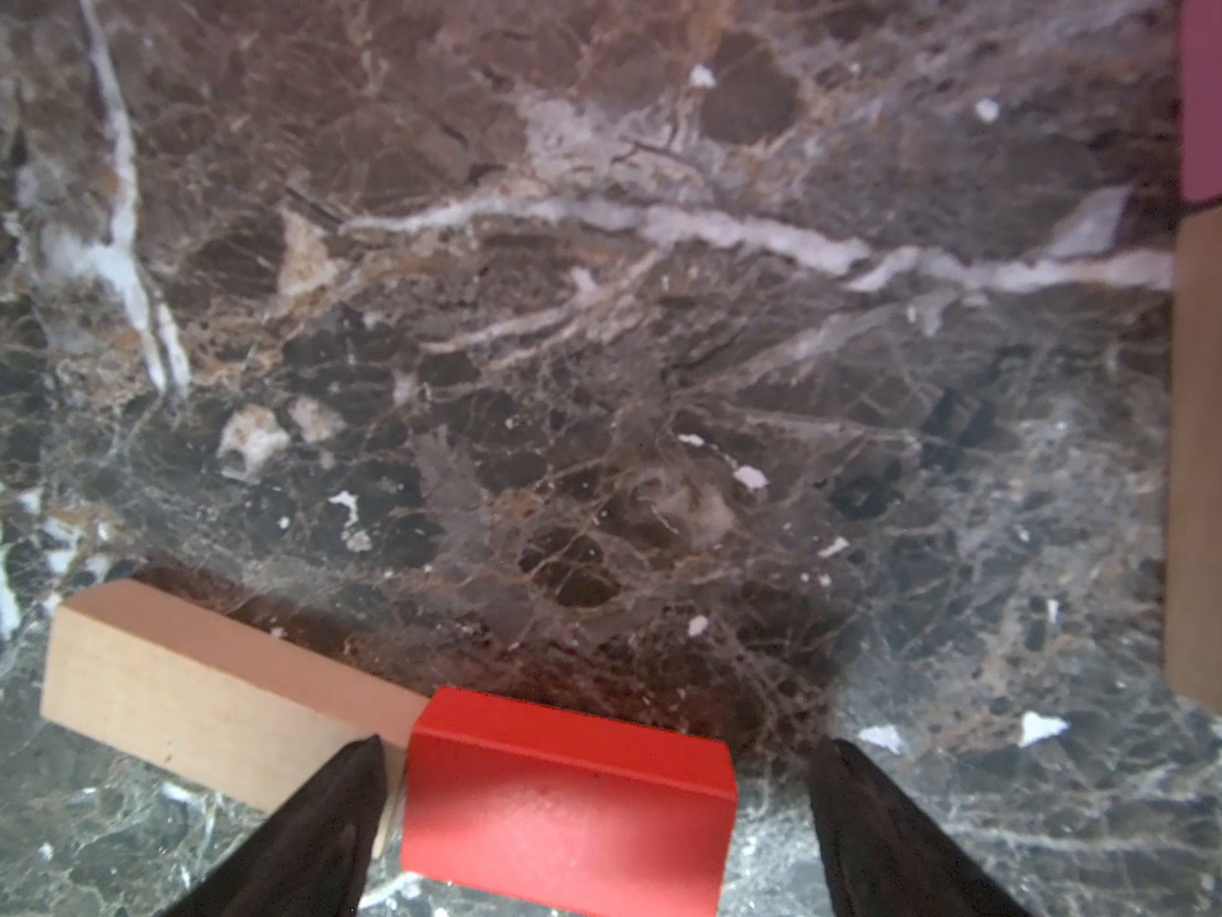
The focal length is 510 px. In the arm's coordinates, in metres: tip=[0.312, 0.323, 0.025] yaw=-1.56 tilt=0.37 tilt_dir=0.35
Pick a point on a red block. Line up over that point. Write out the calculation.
Red block: at (577, 813)
Where the gripper would land: (596, 764)
Error right in the image ≈ -0.003 m
Error up in the image ≈ -0.007 m
Image right, in the arm's axes = (cos(yaw), sin(yaw)) = (cos(-1.56), sin(-1.56)) = (0.011, -1.000)
Image up, in the arm's axes = (-sin(yaw), cos(yaw)) = (1.000, 0.011)
Move = error right × image right + error up × image up = -0.003 × (0.011, -1.000) + (-0.007) × (1.000, 0.011) = (-0.007, 0.003) m
Target = tip + move = (0.312, 0.323) + (-0.007, 0.003) = (0.305, 0.326) m
Length of the move = √((-0.007)² + 0.003²) = 0.008 m
Lined up before moving (within 0.02 m)? 0.008 < 0.02, so yes
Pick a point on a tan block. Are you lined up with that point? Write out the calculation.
Tan block: at (180, 685)
Where the gripper would land: (596, 764)
Error right in the image ≈ -0.080 m
Error up in the image ≈ 0.011 m
Image right, in the arm's axes = (cos(yaw), sin(yaw)) = (cos(-1.56), sin(-1.56)) = (0.011, -1.000)
Image up, in the arm's axes = (-sin(yaw), cos(yaw)) = (1.000, 0.011)
Move = error right × image right + error up × image up = -0.080 × (0.011, -1.000) + 0.011 × (1.000, 0.011) = (0.010, 0.080) m
Target = tip + move = (0.312, 0.323) + (0.010, 0.080) = (0.322, 0.403) m
Length of the move = √(0.010² + 0.080²) = 0.081 m
Lined up (within 0.02 m)? 0.081 ≥ 0.02, so no
